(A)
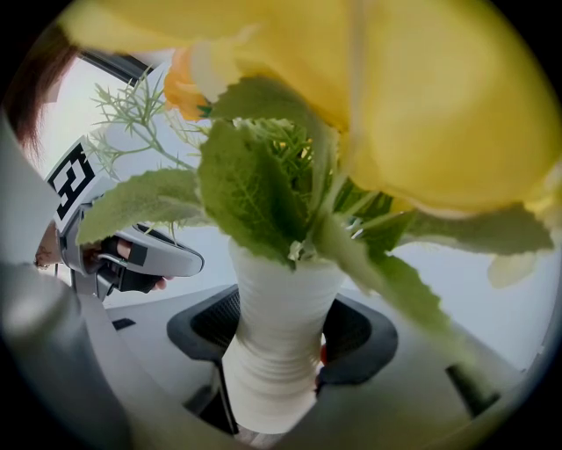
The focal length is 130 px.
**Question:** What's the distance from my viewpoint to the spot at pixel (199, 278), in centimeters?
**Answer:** 33.7

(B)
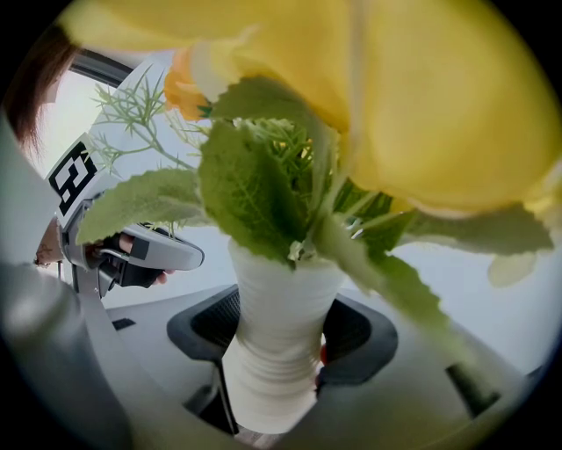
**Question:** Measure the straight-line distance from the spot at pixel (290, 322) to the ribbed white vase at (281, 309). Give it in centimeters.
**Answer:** 1.3

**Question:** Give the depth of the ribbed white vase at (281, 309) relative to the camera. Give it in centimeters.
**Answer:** 7.3

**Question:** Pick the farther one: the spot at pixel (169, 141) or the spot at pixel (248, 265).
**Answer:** spot at pixel (169, 141)

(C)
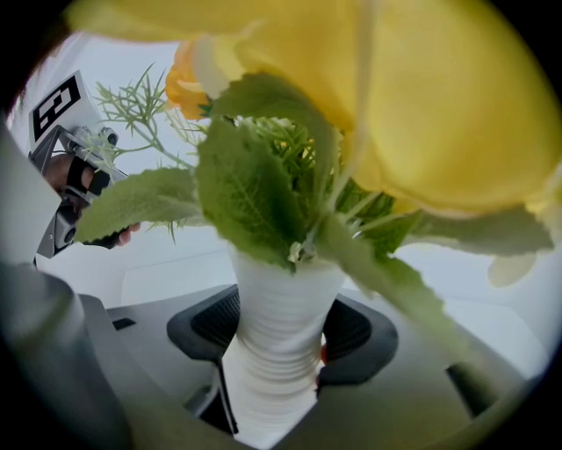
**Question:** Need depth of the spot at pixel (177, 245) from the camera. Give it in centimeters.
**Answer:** 39.3

